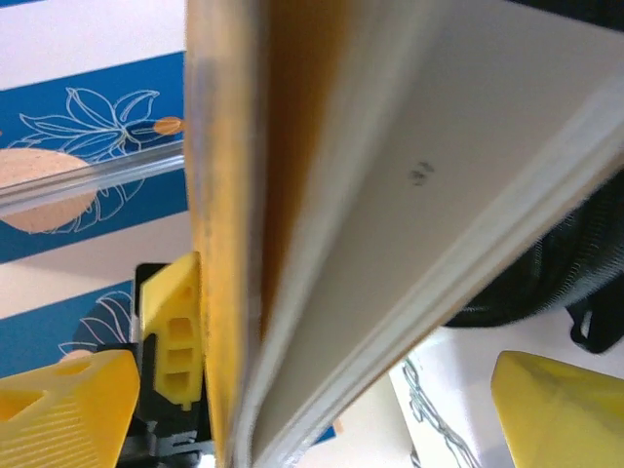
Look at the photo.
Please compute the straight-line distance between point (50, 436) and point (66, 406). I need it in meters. 0.005
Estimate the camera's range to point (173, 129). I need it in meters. 0.765
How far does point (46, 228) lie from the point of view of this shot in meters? 0.778
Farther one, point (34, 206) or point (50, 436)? point (34, 206)
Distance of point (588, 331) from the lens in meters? 0.207
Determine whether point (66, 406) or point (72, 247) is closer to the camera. point (66, 406)
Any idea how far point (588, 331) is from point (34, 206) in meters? 0.926
